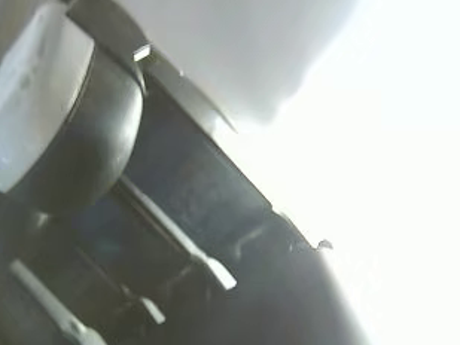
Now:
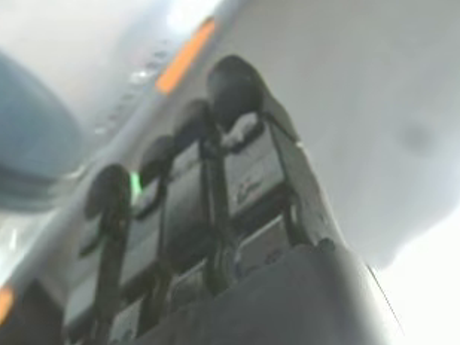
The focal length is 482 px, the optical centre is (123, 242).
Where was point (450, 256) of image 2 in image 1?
[356, 69]
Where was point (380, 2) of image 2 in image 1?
out of view
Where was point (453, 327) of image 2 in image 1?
[370, 149]
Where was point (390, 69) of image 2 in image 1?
out of view
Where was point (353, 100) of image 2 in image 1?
out of view
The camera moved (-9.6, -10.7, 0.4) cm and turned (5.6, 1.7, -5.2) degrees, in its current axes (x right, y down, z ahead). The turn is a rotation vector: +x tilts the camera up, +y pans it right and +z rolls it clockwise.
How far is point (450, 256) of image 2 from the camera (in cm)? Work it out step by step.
Match in image 1: (356, 69)
Lens distortion: small
Without the rotation = (356, 69) rotated by (-5.6, -1.7, 5.2) degrees = (345, 142)
Shift in y = 142 - 256 = -114 px
Pixels from centre = 142 - 242 = -100 px
Depth = (focal length · move down - pixels from centre · move ahead) / shift = (482 · (-10.7) - (-100) · 0.4) / (-114) = (-5157.4 - (-40)) / (-114) = -5117.4 / (-114) = 44.9 cm
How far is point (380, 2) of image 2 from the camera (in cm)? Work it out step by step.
Match in image 1: out of view, so can't triangulate
Estimated depth ≈ 38.4 cm
